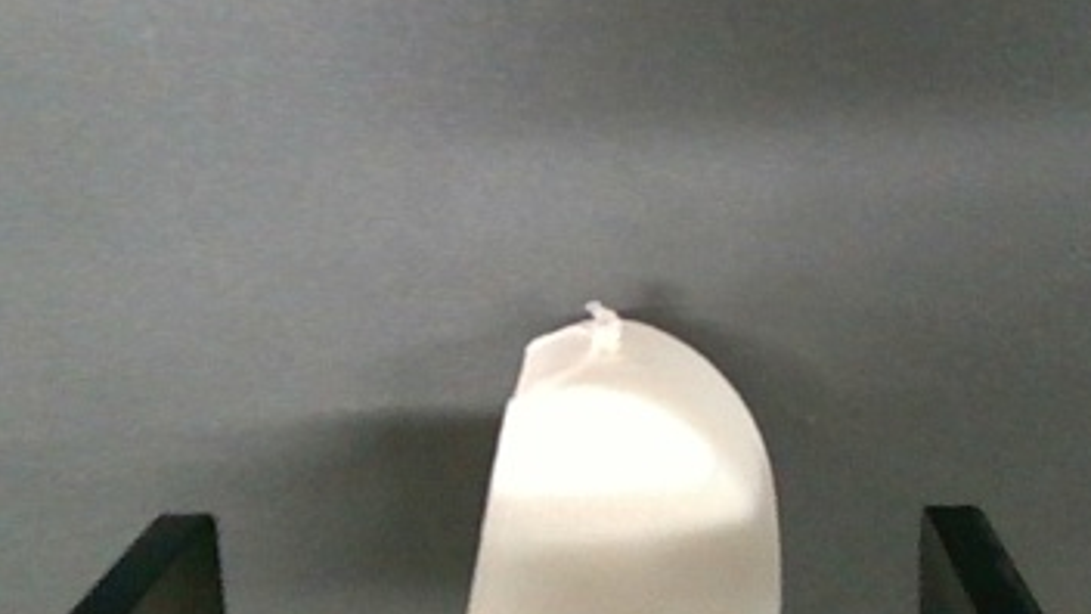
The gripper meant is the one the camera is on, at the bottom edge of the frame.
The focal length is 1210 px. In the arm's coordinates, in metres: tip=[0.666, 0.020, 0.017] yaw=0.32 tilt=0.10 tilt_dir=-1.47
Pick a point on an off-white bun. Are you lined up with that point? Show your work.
Off-white bun: at (615, 569)
Going straight down, the gripper lands at: (575, 588)
Gap right in the image ≈ 0.005 m
Gap up in the image ≈ 0.007 m
Image right, in the arm's axes = (cos(yaw), sin(yaw)) = (cos(0.32), sin(0.32)) = (0.949, 0.315)
Image up, in the arm's axes = (-sin(yaw), cos(yaw)) = (-0.315, 0.949)
Move = gap right * image right + gap up * image up = 0.005 * (0.949, 0.315) + 0.007 * (-0.315, 0.949) = (0.003, 0.008) m
Goal = tip + move = (0.666, 0.020) + (0.003, 0.008) = (0.669, 0.028) m
Distance to move = sqrt(0.003^2 + 0.008^2) = 0.009 m
Lined up (within 0.02 m)? 0.009 < 0.02, so yes
